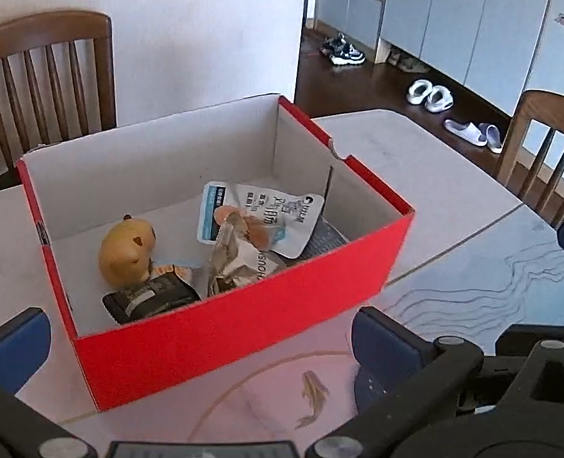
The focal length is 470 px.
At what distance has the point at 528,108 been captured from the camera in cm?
87.2

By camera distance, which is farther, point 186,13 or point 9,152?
point 186,13

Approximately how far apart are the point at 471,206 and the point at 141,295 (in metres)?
0.42

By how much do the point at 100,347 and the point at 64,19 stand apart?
0.89 metres

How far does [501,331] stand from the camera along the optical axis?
1.410 feet

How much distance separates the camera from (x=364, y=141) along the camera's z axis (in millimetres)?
644

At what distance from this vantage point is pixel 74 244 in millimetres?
437

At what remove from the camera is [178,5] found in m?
1.07

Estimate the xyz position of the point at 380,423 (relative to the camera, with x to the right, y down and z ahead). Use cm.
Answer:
(1.6, 3.0, 6.8)

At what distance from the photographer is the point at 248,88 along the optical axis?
54.18 inches

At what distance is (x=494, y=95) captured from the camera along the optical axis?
2.10 metres

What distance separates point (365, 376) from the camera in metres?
0.38

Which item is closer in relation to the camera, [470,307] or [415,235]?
[470,307]

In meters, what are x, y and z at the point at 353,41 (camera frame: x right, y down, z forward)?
(0.493, -1.184, 2.819)

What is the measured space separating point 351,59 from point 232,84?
1525 mm

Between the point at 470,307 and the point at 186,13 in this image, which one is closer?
the point at 470,307

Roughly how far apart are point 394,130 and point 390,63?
91.05 inches
